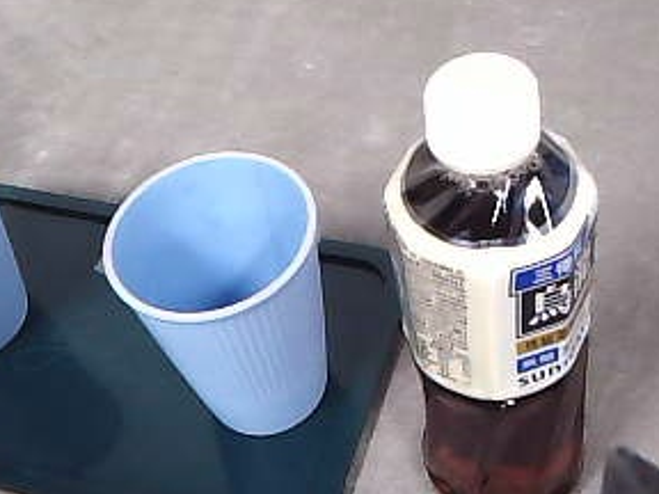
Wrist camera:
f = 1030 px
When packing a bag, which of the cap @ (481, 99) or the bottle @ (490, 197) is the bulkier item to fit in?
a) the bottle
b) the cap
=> a) the bottle
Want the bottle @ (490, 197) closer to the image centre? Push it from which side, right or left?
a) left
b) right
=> b) right
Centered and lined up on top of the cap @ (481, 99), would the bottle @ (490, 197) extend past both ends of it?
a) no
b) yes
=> b) yes
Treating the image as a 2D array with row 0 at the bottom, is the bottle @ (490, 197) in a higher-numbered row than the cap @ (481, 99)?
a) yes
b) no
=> b) no
